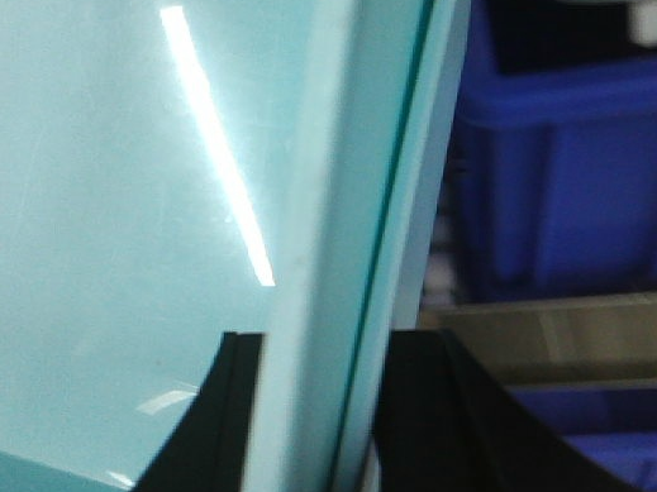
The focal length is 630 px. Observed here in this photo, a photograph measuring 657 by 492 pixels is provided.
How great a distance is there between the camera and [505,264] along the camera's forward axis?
0.386 meters

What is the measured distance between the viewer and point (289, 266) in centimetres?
7.6

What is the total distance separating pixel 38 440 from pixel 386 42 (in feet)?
0.667

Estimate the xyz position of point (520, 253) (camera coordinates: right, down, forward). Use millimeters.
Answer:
(115, 4, 376)

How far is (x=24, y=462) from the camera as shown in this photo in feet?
0.760

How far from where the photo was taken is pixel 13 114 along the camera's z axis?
21.6cm

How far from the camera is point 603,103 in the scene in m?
0.261

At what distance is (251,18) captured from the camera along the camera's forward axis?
18.9 centimetres

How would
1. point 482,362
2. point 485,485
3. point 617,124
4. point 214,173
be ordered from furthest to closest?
point 482,362 > point 617,124 > point 214,173 > point 485,485

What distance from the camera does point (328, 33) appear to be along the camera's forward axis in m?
0.073

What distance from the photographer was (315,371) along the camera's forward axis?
0.256 feet

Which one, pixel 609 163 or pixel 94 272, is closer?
pixel 94 272

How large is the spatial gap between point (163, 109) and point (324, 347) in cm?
14.1

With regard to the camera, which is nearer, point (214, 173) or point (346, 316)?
point (346, 316)

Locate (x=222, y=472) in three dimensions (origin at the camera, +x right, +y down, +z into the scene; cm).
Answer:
(-1.3, 2.7, 7.8)

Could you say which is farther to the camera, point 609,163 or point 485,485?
point 609,163

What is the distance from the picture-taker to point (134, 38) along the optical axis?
7.79 inches

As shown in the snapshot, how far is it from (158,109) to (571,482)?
0.550ft

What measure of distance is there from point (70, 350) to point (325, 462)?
0.157 m

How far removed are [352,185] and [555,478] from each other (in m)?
0.043

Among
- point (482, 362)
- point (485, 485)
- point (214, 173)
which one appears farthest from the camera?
point (482, 362)

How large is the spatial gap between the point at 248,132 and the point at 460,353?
115 mm

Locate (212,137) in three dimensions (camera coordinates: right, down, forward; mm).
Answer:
(-37, -35, 197)
